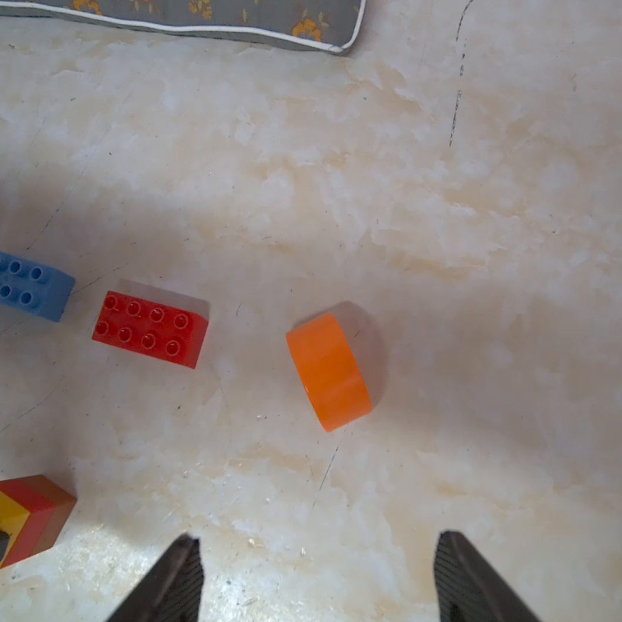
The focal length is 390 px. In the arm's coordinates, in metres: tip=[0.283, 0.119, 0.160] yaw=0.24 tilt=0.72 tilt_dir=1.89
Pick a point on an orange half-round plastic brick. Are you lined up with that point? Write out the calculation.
Orange half-round plastic brick: at (331, 377)
Spot straight below the gripper: (333, 498)
Error right in the image ~ 0.000 m
Error up in the image ~ 0.064 m
Image right, in the arm's axes = (cos(yaw), sin(yaw)) = (cos(0.24), sin(0.24)) = (0.971, 0.238)
Image up, in the arm's axes = (-sin(yaw), cos(yaw)) = (-0.238, 0.971)
Move = error right * image right + error up * image up = 0.000 * (0.971, 0.238) + 0.064 * (-0.238, 0.971) = (-0.015, 0.062) m
Goal = tip + move = (0.283, 0.119) + (-0.015, 0.062) = (0.268, 0.181) m
Length of the move = sqrt((-0.015)**2 + 0.062**2) = 0.064 m
Lined up (within 0.02 m)? 0.064 >= 0.02, so no
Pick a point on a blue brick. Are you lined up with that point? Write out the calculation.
Blue brick: at (4, 278)
Spot straight below the gripper: (333, 498)
Error right in the image ~ -0.221 m
Error up in the image ~ 0.130 m
Image right, in the arm's axes = (cos(yaw), sin(yaw)) = (cos(0.24), sin(0.24)) = (0.971, 0.238)
Image up, in the arm's axes = (-sin(yaw), cos(yaw)) = (-0.238, 0.971)
Move = error right * image right + error up * image up = -0.221 * (0.971, 0.238) + 0.130 * (-0.238, 0.971) = (-0.246, 0.074) m
Goal = tip + move = (0.283, 0.119) + (-0.246, 0.074) = (0.037, 0.193) m
Length of the move = sqrt((-0.246)**2 + 0.074**2) = 0.257 m
Lined up (within 0.02 m)? 0.257 >= 0.02, so no
